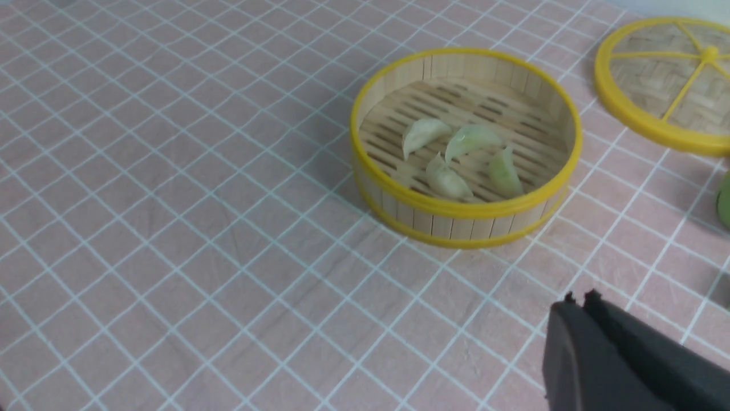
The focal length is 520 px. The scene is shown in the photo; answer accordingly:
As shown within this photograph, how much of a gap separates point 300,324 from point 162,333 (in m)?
0.12

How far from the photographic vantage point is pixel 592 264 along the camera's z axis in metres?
0.47

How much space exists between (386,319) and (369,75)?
1.074 ft

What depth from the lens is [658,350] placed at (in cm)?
8.8

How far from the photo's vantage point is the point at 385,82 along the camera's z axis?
0.55m

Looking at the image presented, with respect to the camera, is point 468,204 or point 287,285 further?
point 287,285

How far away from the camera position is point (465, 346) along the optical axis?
0.43 m

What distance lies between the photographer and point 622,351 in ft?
0.29

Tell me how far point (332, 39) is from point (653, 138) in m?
0.41

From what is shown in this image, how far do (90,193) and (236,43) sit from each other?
27.7 cm

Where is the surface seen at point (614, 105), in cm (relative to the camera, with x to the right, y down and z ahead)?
(26.2, -12.0, 57.1)

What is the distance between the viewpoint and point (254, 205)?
53.5 cm

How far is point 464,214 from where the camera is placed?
1.443ft

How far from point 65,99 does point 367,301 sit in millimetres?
485

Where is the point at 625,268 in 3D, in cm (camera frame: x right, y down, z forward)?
(22.4, 4.8, 46.7)

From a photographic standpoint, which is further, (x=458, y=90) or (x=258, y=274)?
(x=458, y=90)

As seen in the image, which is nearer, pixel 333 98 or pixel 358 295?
pixel 358 295

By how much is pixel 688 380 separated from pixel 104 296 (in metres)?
0.51

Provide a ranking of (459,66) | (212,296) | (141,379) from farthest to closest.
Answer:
(459,66) > (212,296) > (141,379)

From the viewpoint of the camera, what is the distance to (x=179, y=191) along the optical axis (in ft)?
1.82

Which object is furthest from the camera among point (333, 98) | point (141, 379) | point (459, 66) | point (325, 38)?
point (325, 38)

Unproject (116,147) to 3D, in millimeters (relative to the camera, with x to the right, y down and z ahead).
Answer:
(-299, -78, 600)

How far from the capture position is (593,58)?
634mm
